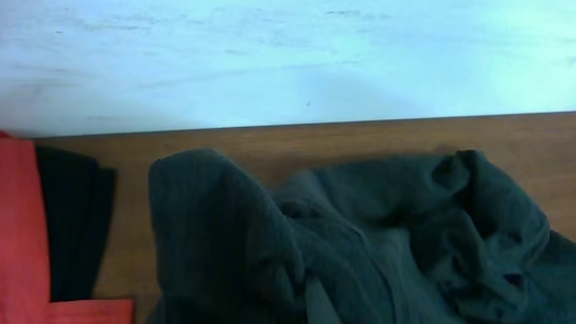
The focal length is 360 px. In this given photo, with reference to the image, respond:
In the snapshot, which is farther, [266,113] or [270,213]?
[266,113]

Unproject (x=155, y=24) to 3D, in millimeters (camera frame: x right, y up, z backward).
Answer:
(-87, 90, -234)

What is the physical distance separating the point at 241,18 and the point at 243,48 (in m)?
0.030

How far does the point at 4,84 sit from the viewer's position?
261mm

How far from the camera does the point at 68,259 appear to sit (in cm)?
27.5

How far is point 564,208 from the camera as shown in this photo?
15.45 inches

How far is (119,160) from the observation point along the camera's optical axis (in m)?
0.328

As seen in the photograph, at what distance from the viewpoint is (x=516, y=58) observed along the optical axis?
0.337 m

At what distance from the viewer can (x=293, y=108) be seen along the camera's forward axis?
0.352 m

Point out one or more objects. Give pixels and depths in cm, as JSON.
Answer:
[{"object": "white wall", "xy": [292, 42], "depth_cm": 27.0}]

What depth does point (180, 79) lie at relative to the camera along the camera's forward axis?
287mm

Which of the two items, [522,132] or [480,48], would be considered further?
[522,132]

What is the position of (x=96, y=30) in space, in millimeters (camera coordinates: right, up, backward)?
(-124, 85, -230)

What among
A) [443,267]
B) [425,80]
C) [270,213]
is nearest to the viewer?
[270,213]

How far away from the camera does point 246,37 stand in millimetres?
258

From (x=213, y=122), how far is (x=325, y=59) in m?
0.127

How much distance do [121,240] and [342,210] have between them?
0.619ft

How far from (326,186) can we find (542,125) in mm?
321
